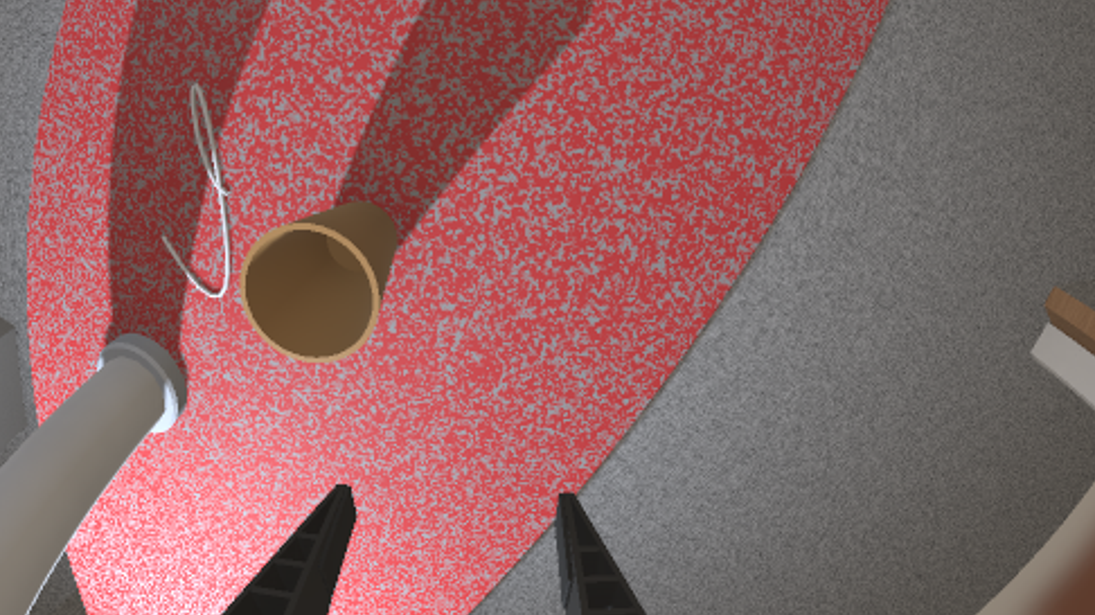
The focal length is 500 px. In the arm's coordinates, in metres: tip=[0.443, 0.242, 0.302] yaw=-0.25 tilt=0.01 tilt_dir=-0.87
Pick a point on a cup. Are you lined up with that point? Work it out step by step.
Cup: at (321, 282)
Going straight down, the gripper lands at: (480, 254)
Offset right in the picture ~ -0.094 m
Offset up in the picture ~ -0.005 m
Picture right, in the arm's axes = (cos(yaw), sin(yaw)) = (cos(-0.25), sin(-0.25)) = (0.969, -0.247)
Picture up, in the arm's axes = (-sin(yaw), cos(yaw)) = (0.247, 0.969)
Move = offset right * picture right + offset up * picture up = -0.094 * (0.969, -0.247) + (-0.005) * (0.247, 0.969) = (-0.092, 0.018) m
Goal = tip + move = (0.443, 0.242) + (-0.092, 0.018) = (0.351, 0.260) m
Distance to move = sqrt((-0.092)**2 + 0.018**2) = 0.094 m
Lined up (within 0.02 m)? 0.094 >= 0.02, so no
